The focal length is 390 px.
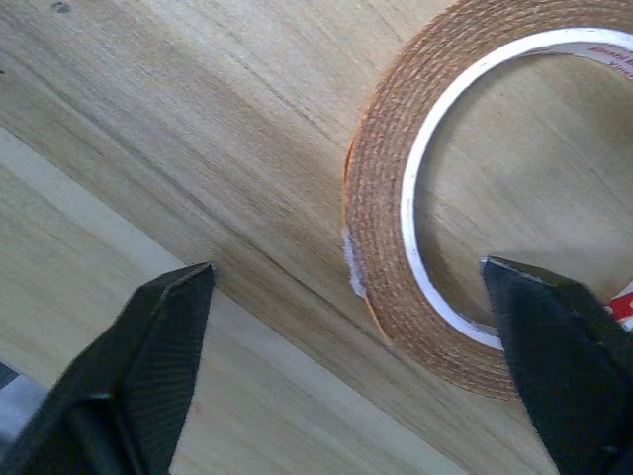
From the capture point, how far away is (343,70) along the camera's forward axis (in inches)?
3.75

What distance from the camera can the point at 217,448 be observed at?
4.57 inches

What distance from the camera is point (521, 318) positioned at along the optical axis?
0.269 ft

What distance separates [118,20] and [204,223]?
0.052 metres

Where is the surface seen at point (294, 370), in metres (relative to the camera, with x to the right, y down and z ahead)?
(-0.005, 0.039, 0.111)

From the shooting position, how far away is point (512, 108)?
99mm

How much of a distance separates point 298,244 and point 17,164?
73mm

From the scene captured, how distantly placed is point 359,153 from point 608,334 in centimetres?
6.0

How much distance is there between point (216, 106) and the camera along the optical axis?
95 millimetres

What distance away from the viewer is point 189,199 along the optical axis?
99mm

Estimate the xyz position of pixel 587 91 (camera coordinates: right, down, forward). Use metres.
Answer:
(0.070, -0.037, 0.099)

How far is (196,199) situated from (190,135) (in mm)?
16

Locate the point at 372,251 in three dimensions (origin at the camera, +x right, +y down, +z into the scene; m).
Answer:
(0.015, 0.004, 0.097)

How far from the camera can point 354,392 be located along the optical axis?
11.3 cm

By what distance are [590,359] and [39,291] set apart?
0.124 m

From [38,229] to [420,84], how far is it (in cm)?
10.2

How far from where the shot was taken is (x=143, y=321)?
0.066m

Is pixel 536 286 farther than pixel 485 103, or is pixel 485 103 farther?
pixel 485 103

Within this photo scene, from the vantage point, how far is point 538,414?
78mm

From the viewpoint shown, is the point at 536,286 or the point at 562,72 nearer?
the point at 536,286
